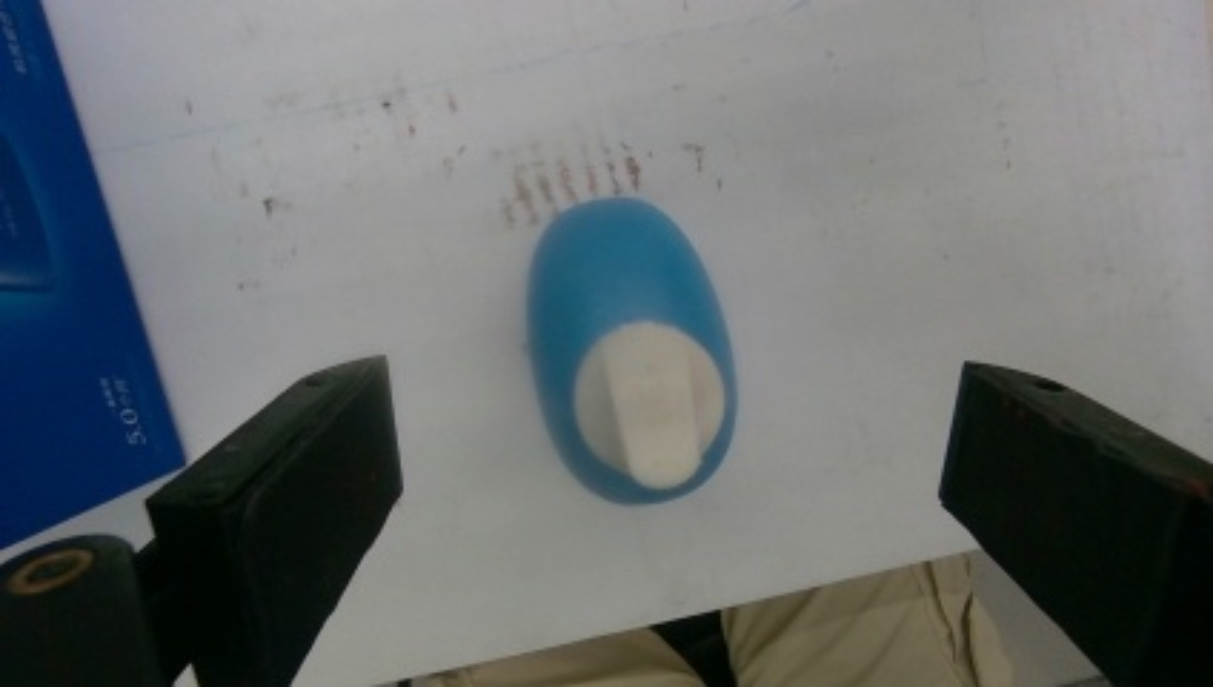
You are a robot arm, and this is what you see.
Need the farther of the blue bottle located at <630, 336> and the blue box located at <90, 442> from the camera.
the blue box

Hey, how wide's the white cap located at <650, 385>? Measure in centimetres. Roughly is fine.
3 cm

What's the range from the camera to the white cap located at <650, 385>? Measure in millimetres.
127 mm

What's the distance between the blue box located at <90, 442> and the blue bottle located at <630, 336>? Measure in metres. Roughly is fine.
0.26 m

